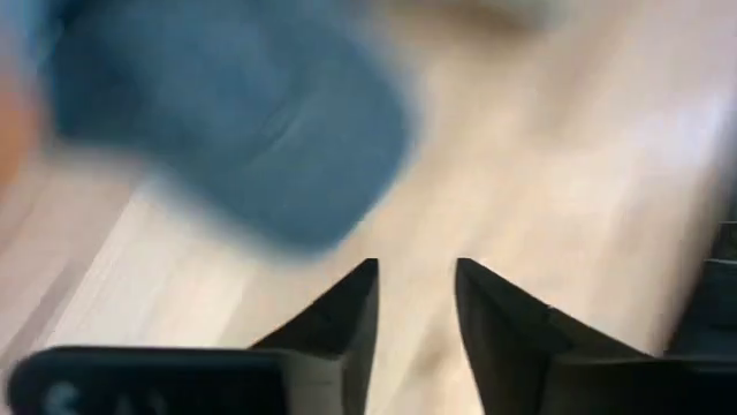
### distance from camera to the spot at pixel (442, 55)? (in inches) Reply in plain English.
From the lens, the spot at pixel (442, 55) is about 12.4 in away.

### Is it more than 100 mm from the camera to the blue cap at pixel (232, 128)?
Yes.

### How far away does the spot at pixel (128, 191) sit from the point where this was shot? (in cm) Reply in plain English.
The distance from the camera to the spot at pixel (128, 191) is 24.8 cm.

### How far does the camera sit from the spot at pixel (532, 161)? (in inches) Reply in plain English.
The camera sees the spot at pixel (532, 161) at a depth of 13.4 in.

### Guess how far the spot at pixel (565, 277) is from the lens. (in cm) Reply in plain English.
The z-distance from the camera to the spot at pixel (565, 277) is 35.0 cm.

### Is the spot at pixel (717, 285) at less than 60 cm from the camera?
Yes.

